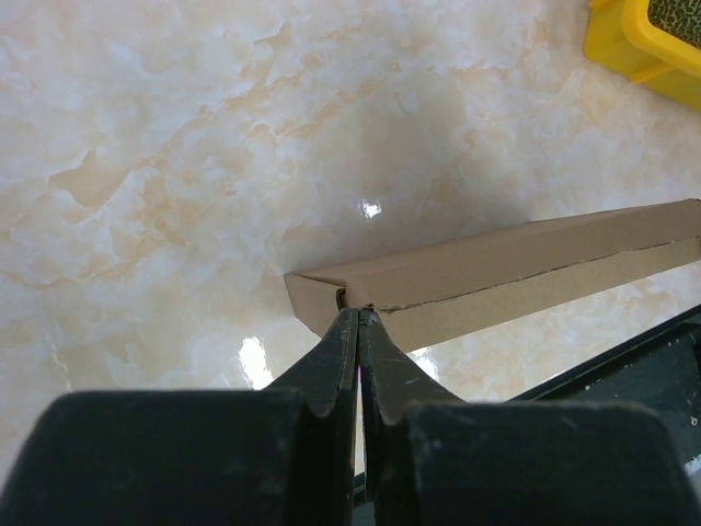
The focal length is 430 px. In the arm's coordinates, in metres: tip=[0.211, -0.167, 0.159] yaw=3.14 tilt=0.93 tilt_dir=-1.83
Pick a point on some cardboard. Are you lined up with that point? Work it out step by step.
Cardboard: at (436, 293)
Spot straight below the gripper: (313, 304)
Offset right in the picture ≈ 0.027 m
Offset up in the picture ≈ 0.009 m
Picture right, in the arm's axes = (cos(yaw), sin(yaw)) = (cos(3.14), sin(3.14)) = (-1.000, 0.002)
Picture up, in the arm's axes = (-sin(yaw), cos(yaw)) = (-0.002, -1.000)
Move = offset right × picture right + offset up × picture up = 0.027 × (-1.000, 0.002) + 0.009 × (-0.002, -1.000) = (-0.027, -0.009) m
New position = tip + move = (0.211, -0.167) + (-0.027, -0.009) = (0.184, -0.176) m
Distance to move = √((-0.027)² + (-0.009)²) = 0.028 m
Lined up (within 0.02 m)? 0.028 ≥ 0.02, so no
